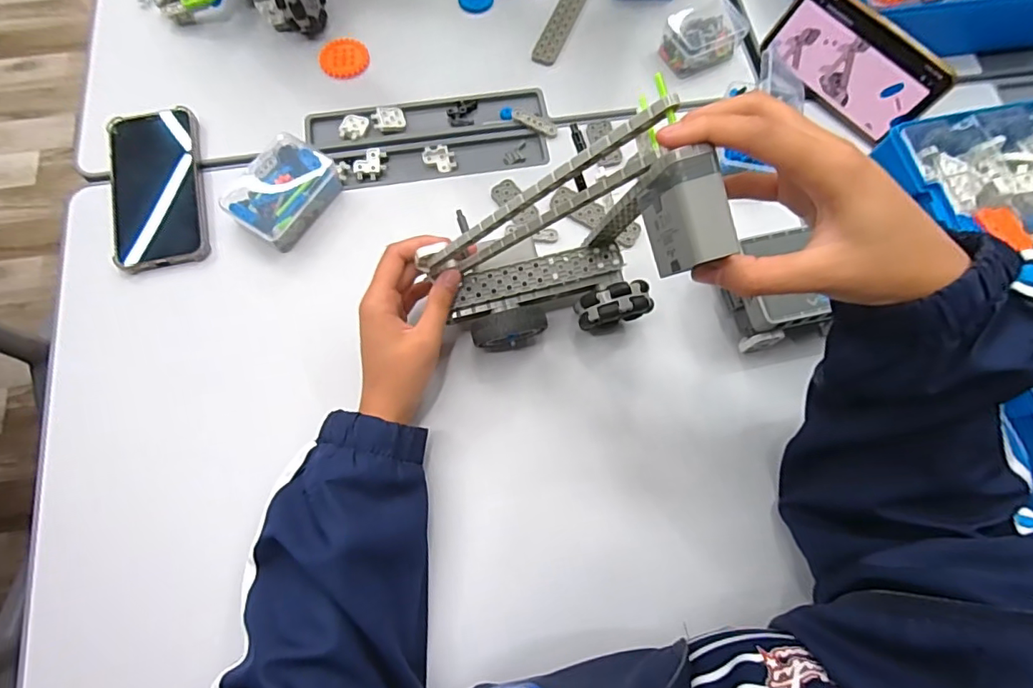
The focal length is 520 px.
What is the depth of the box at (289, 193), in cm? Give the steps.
Edge pixels: (320, 152), (251, 233)
Physical size: about 9.9 cm
Size in the image = sqrt((320 - 251)^2 + (233 - 152)^2) = 106 px
Depth = focal length * physical size / size in the image = 520 * 9.9 / 106 = 48.6 cm
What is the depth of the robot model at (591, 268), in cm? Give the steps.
Edge pixels: (451, 323), (716, 154)
Physical size: about 21.3 cm
Size in the image = sqrt((716 - 451)^2 + (323 - 154)^2) = 314 px
Depth = focal length * physical size / size in the image = 520 * 21.3 / 314 = 35.3 cm
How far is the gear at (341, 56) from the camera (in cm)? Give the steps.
Edge pixels: (318, 58), (370, 58)
Physical size: about 5.5 cm
Size in the image = 370 - 318 = 52 px
Depth = focal length * physical size / size in the image = 520 * 5.5 / 52 = 55.0 cm
